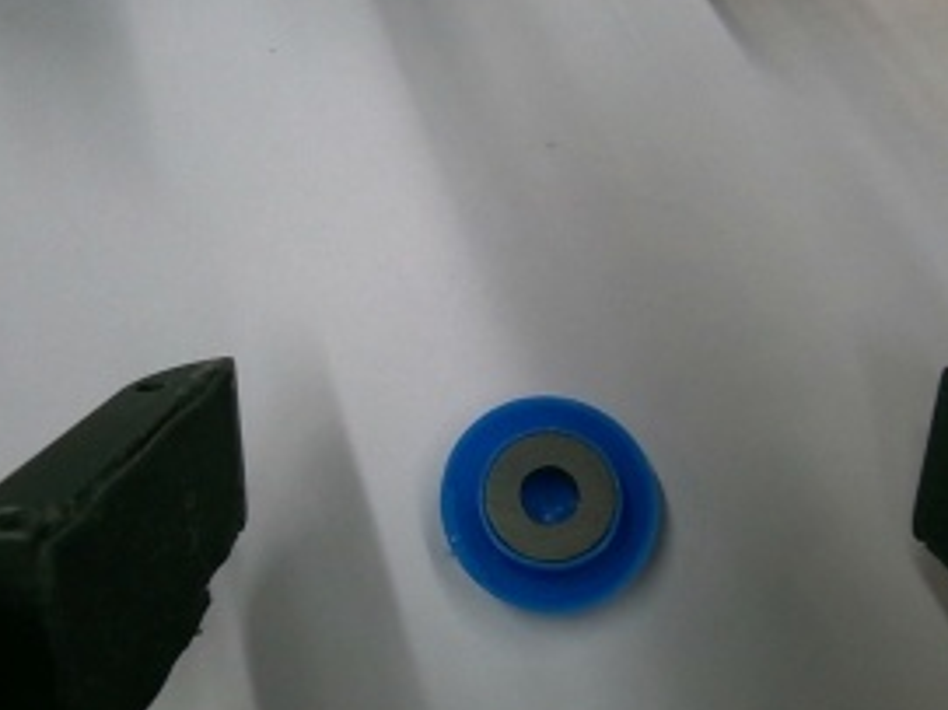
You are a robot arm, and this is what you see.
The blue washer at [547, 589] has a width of 0.029 m.
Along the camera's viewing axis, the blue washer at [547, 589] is 0.098 m out.
